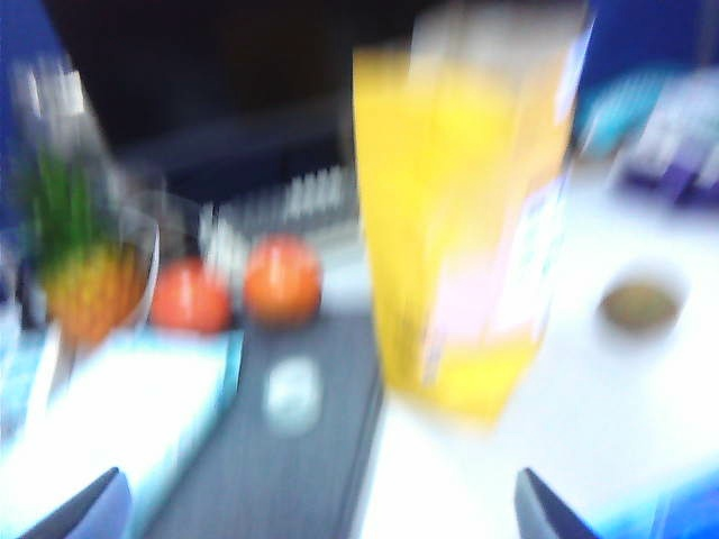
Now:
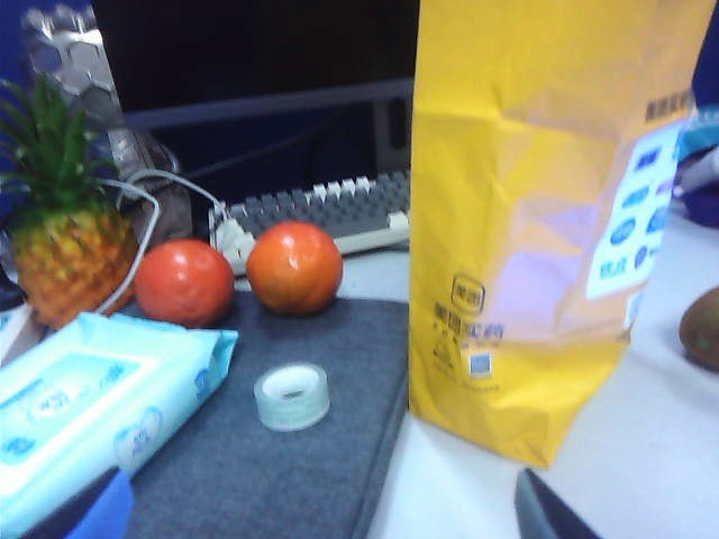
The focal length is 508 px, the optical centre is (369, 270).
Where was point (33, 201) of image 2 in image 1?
[50, 240]
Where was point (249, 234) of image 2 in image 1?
[240, 240]
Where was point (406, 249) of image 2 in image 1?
hidden
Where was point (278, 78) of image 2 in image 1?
[249, 104]
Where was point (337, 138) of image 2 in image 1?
[309, 136]
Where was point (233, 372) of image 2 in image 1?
[243, 376]
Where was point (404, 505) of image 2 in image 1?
[385, 472]
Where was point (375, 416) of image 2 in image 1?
[359, 405]
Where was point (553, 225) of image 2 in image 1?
[470, 271]
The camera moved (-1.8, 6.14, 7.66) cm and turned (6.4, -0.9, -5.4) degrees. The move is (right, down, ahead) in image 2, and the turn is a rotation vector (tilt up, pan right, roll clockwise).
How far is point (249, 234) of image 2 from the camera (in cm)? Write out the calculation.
Same point in image 1: (240, 240)
Lens distortion: small
Without the rotation = (240, 240) rotated by (-6.4, 0.9, 5.4) degrees = (249, 285)
Disparity in y = 285 - 234 = 51 px
Pixels from centre = 285 - 270 = 15 px
Depth = (focal length × move down - pixels from centre × move ahead) / disparity = (508 × 6.14 - 15 × 7.66) / 51 = (3119.12 - 114.9) / 51 = 3004.22 / 51 = 58.9 cm
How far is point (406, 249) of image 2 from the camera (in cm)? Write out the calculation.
Same point in image 1: hidden, so can't triangulate
Estimated depth ≈ 59.6 cm
